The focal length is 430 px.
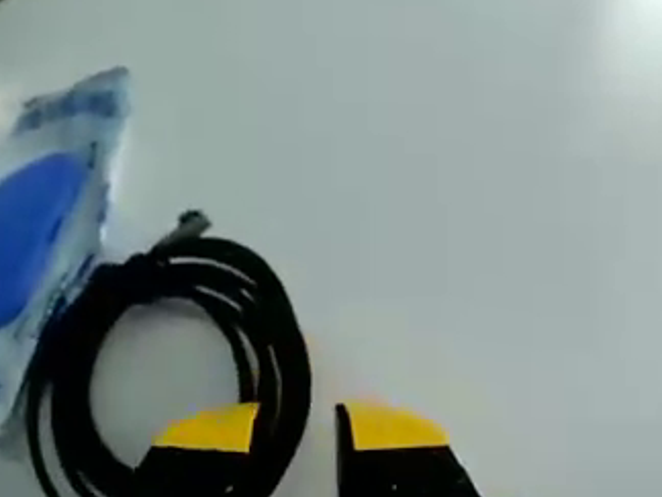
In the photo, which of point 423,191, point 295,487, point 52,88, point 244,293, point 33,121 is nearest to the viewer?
point 295,487

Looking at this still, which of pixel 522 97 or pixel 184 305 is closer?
pixel 184 305

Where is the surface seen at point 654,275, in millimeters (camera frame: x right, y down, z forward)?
(151, 16, 160)

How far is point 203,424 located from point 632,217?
0.21 metres

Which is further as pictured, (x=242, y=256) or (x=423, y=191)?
(x=423, y=191)

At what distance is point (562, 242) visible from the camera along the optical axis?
17.4 cm

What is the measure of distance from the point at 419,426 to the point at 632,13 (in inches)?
17.56

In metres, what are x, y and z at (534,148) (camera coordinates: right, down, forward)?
(0.108, -0.050, 0.206)

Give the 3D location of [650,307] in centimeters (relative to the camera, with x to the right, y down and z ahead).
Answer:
(14.2, 2.9, 15.1)

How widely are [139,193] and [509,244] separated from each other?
178mm

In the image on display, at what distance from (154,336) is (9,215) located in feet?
0.39

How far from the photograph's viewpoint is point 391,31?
0.28 metres

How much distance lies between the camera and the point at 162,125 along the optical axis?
0.23 meters

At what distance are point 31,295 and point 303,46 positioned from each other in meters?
0.23

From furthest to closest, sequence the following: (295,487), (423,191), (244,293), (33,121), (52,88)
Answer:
(52,88) > (33,121) > (423,191) > (244,293) > (295,487)

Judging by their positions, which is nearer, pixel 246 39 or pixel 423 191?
pixel 423 191

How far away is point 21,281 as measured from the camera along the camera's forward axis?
0.543ft

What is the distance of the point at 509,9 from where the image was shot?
0.30 m

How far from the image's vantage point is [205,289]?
160 mm

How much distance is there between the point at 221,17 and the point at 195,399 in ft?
0.98

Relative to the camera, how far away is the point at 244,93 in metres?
0.24

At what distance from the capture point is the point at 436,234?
0.593 ft

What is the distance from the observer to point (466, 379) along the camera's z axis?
5.72 inches
